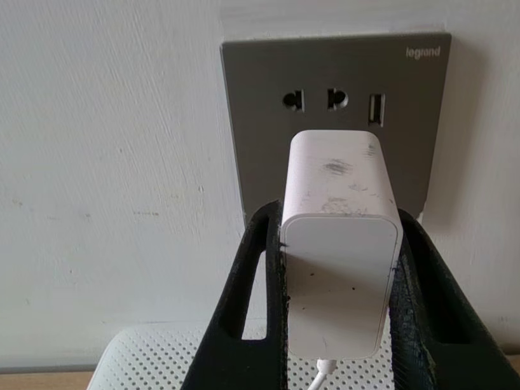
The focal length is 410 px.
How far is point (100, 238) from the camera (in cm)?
20.5
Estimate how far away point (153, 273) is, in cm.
22.0
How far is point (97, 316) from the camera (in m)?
0.239
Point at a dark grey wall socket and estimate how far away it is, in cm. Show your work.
Location: (351, 83)
Opposite edges: (233, 132), (437, 123)
Apparent size = sqrt((437 - 233)^2 + (132 - 123)^2) = 204 px
Real size: about 8.1 cm
Distance = focal length * real size / apparent size = 410 * 8.1 / 204 = 16.3 cm
